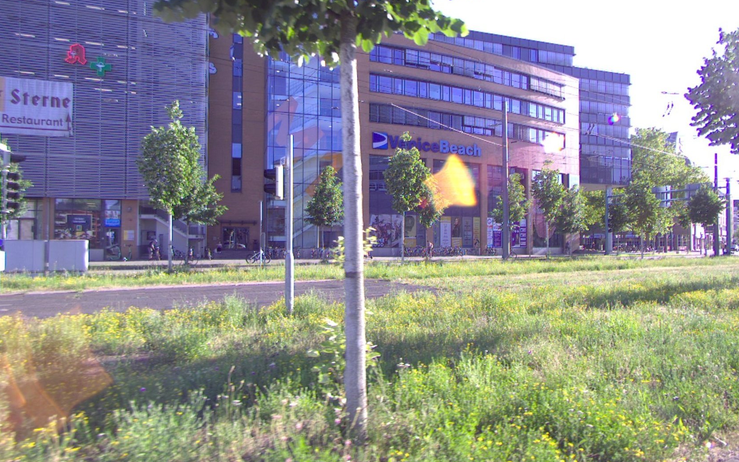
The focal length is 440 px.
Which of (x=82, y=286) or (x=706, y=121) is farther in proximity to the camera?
(x=82, y=286)

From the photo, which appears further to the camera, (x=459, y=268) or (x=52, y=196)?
(x=52, y=196)

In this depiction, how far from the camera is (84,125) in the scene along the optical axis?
3280 centimetres

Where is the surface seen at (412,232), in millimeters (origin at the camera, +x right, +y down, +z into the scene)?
(4664, 129, 48321)

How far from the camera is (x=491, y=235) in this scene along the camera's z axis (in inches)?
2094

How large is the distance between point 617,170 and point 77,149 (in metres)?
70.0

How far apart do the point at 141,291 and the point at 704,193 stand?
45.3m

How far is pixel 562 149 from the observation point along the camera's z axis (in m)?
60.0

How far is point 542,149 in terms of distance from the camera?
5757cm

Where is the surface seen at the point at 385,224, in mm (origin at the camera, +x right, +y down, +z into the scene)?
(1625, -710, 47279)

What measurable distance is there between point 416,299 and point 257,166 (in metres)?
36.0

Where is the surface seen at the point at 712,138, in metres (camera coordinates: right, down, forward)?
(7.87, -2.04, 10.30)

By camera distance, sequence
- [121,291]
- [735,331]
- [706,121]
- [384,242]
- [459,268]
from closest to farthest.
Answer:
[735,331], [706,121], [121,291], [459,268], [384,242]

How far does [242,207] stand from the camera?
1653 inches

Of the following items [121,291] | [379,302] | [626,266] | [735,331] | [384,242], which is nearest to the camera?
[735,331]

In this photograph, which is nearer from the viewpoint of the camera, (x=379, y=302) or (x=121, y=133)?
(x=379, y=302)

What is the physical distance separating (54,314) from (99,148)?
96.6 ft

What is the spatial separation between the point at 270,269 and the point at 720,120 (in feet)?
47.5

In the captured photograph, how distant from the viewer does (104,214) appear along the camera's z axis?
33.6 m

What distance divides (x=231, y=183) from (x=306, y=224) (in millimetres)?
8403

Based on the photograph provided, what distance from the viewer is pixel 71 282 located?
13.2m

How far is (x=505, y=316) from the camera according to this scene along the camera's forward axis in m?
7.46

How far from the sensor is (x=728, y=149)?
34.1 feet
